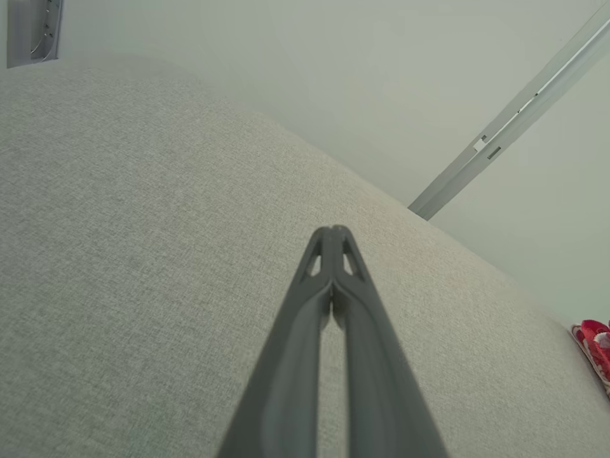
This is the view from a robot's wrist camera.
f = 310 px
depth at point (363, 114) = 28.1 inches
camera-to-point (44, 373) distance = 5.9 inches
point (44, 373) distance from point (173, 334) = 2.4 inches
nearest pick (point (239, 234), point (173, 334)) = Point (173, 334)
measured depth of point (507, 175) = 28.9 inches
camera-to-point (329, 353) distance = 8.8 inches
depth at point (140, 51) = 28.1 inches
point (363, 114)–point (507, 175) distance = 15.2 inches
